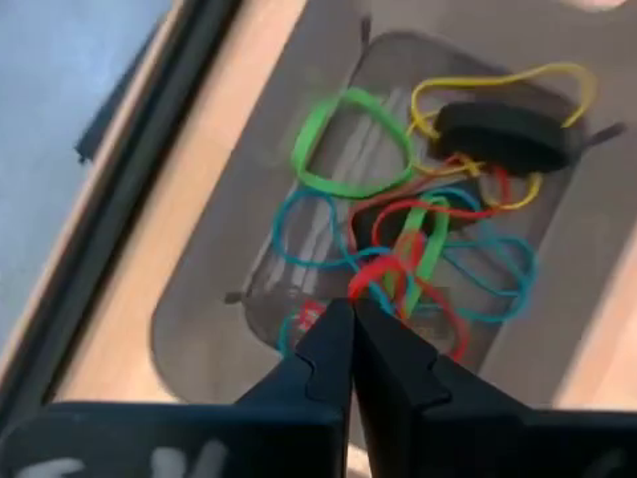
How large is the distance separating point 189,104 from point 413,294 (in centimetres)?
15.3

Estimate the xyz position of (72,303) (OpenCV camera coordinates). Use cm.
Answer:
(-12.4, 3.2, 21.1)

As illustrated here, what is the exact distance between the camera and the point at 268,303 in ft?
0.706

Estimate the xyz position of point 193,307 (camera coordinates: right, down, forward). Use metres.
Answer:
(-0.066, 0.036, 0.222)

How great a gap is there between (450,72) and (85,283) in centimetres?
21.2

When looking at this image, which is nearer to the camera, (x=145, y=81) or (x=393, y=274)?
(x=393, y=274)

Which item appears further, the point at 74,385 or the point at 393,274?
the point at 74,385

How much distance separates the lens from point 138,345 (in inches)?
8.77

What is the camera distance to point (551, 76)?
219 millimetres

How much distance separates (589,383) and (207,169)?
218 mm

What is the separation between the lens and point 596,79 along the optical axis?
0.715ft

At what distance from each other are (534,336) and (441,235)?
0.071 m

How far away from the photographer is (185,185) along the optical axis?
0.744 feet

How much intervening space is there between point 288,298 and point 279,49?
0.131 metres

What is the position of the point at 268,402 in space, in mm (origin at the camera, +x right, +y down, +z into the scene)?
(-7, 22, 58)

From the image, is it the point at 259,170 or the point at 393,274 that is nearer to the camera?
the point at 393,274

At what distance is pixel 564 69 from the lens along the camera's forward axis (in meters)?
0.219

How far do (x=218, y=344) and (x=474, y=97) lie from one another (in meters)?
0.180

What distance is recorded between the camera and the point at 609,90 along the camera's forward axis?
217 millimetres

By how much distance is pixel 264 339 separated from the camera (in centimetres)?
21.5

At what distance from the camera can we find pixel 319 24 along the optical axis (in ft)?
0.752
